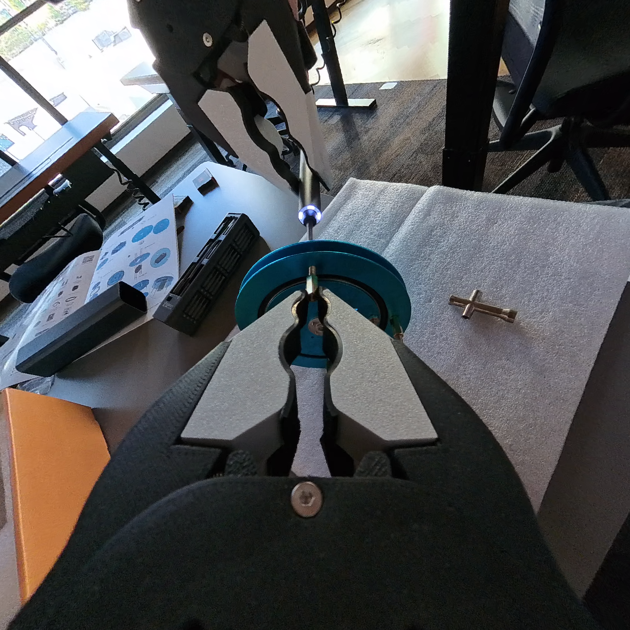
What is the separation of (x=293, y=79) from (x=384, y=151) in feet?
5.29

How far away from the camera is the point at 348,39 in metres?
2.51

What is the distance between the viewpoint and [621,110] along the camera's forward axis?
0.60 m

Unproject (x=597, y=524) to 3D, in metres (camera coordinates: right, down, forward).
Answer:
(0.147, 0.109, 0.137)

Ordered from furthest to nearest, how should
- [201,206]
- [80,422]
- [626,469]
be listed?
[201,206]
[80,422]
[626,469]

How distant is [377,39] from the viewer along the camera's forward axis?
2289 mm

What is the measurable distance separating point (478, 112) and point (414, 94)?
158.1 centimetres

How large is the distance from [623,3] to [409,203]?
103.4cm

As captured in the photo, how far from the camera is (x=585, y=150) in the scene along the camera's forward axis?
0.84m

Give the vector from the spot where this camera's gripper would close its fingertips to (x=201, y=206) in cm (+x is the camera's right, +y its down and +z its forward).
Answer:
(-20.9, -18.6, 33.7)

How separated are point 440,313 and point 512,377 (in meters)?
0.07

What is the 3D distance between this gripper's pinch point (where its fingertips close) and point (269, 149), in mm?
126

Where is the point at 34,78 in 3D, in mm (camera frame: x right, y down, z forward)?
(-2268, -1910, 2138)

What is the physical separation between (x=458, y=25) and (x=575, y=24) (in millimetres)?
643

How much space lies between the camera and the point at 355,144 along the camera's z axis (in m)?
1.65

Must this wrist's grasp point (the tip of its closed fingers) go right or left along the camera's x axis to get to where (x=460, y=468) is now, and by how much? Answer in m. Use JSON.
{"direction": "right", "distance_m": 0.033}

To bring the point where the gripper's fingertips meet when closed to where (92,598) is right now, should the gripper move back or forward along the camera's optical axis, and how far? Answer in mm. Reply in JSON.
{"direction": "back", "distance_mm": 113}

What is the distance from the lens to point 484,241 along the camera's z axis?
23.6 cm

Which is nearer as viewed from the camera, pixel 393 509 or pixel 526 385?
pixel 393 509

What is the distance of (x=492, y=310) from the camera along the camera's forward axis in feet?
0.65

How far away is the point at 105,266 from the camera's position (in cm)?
49.1

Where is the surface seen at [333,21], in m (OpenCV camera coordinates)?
(0.197, -3.130, 2.816)

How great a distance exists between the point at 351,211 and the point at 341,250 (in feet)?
0.64

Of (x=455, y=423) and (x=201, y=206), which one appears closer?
(x=455, y=423)

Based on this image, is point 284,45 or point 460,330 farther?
point 460,330

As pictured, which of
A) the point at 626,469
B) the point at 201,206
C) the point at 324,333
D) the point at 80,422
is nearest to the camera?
the point at 324,333

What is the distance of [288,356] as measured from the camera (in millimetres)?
102
